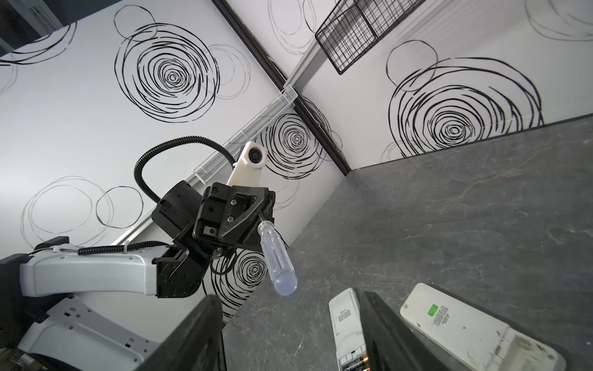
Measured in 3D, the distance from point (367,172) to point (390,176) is 139 mm.
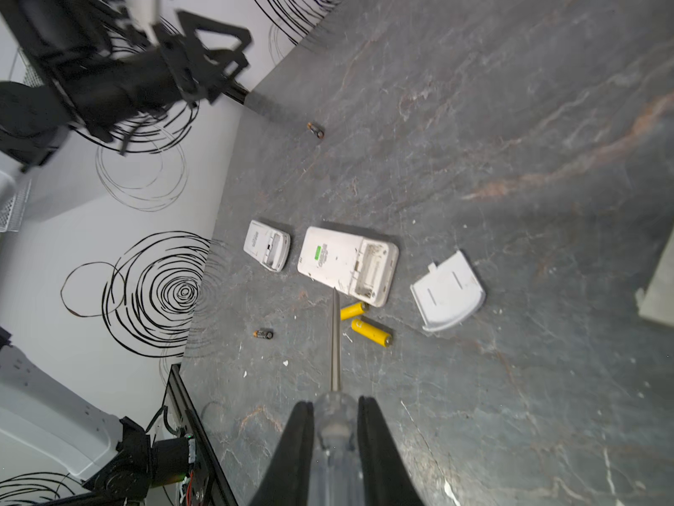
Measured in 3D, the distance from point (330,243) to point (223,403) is 342 mm.
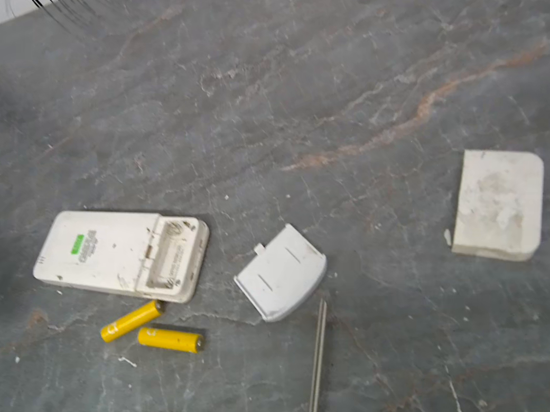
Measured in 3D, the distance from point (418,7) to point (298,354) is 253 mm.
